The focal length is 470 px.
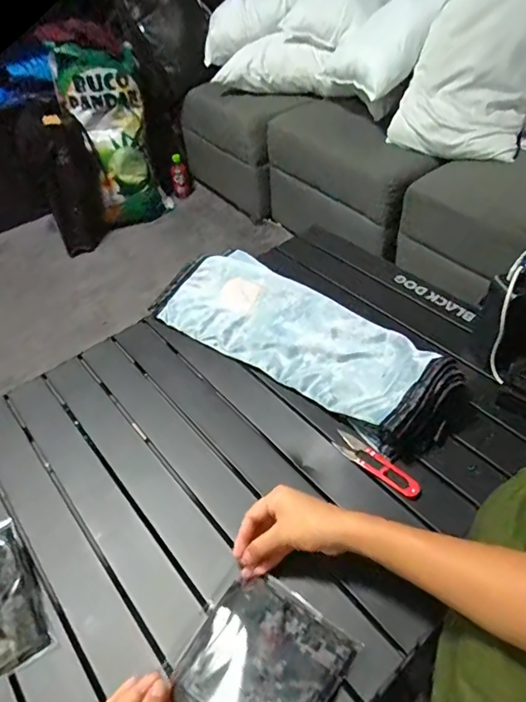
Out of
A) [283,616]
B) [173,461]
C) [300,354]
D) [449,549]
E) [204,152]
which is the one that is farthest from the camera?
[204,152]

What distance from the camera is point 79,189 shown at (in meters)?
1.653

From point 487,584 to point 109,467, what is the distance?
0.439 meters

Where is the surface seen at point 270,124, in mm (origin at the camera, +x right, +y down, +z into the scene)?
(24, -681, 1420)

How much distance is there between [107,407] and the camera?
66.6 centimetres

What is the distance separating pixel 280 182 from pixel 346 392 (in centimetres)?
108.3

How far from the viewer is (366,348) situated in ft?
2.154

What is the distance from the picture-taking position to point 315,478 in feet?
1.894

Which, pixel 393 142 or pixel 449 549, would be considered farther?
pixel 393 142

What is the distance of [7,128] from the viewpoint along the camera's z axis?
64.32 inches

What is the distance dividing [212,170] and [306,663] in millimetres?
1618

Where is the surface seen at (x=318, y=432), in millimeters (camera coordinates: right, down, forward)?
(72, 106, 614)

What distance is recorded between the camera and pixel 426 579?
1.297ft

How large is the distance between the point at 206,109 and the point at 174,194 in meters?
0.387

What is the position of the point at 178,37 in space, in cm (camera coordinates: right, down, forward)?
(-28.1, -104.6, 157.6)

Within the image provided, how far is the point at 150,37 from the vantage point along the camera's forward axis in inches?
60.50

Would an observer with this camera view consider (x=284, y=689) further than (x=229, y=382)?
No

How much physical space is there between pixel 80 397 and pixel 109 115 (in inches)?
49.62

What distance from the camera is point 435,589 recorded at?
0.391m

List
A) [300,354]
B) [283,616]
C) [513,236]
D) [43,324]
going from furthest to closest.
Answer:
[43,324] > [513,236] > [300,354] > [283,616]

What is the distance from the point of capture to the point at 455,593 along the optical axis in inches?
14.91

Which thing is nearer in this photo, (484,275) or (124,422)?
(124,422)

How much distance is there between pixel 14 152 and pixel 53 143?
20.9cm
